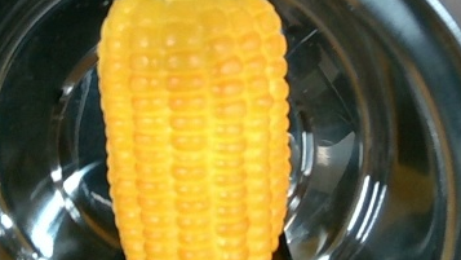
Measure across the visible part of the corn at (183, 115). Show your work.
Actual size ≈ 4.3 cm
Edge pixels: (105, 120), (287, 110)
Size in the image = √((287 − 105)² + (120 − 110)²) = 182 px
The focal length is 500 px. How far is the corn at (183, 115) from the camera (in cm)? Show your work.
Depth = focal length × actual size ÷ size in the image = 500 × 4.3 ÷ 182 = 11.8 cm
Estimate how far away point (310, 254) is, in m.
0.245
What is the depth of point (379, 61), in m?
0.193
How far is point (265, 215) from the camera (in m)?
0.122
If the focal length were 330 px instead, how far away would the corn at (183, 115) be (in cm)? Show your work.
Depth = focal length × actual size ÷ size in the image = 330 × 4.3 ÷ 182 = 7.8 cm
